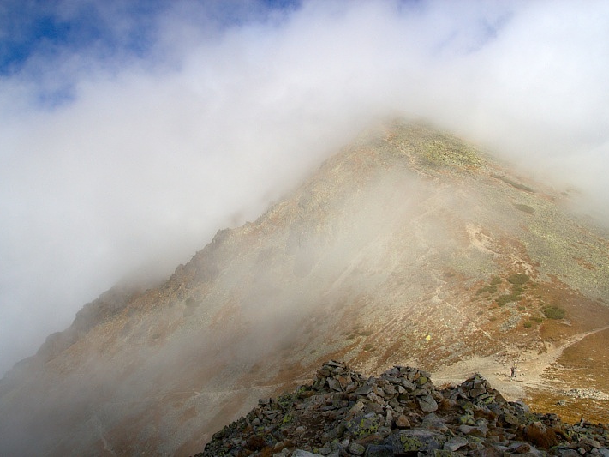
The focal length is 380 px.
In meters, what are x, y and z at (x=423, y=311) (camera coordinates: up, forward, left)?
(-13.77, 63.02, -19.68)

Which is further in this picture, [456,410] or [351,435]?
[456,410]

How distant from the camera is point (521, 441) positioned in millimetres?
17758

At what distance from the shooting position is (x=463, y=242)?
7572cm

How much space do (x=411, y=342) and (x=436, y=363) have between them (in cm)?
820

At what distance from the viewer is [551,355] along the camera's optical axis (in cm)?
4379

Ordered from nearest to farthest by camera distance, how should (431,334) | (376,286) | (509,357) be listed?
(509,357), (431,334), (376,286)

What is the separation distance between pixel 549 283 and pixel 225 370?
61412 millimetres

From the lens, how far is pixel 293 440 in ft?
79.2

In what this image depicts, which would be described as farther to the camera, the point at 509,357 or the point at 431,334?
the point at 431,334

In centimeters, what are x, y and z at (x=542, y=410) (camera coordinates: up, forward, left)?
(-1514, 3180, -1984)

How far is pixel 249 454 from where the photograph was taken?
86.7ft

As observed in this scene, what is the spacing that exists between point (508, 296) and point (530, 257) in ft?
46.9

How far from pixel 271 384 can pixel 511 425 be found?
48.2 meters

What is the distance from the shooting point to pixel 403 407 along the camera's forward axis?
24011 millimetres

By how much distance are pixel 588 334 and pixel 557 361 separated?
29.2 feet

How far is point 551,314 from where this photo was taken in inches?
2047

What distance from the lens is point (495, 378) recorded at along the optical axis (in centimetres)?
4005

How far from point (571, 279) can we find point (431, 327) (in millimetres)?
25171

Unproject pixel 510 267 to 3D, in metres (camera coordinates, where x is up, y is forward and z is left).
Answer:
(-6.71, 65.98, -35.54)

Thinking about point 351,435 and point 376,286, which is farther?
point 376,286

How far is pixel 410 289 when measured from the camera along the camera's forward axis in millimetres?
70489

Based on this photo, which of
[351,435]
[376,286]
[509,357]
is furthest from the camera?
[376,286]
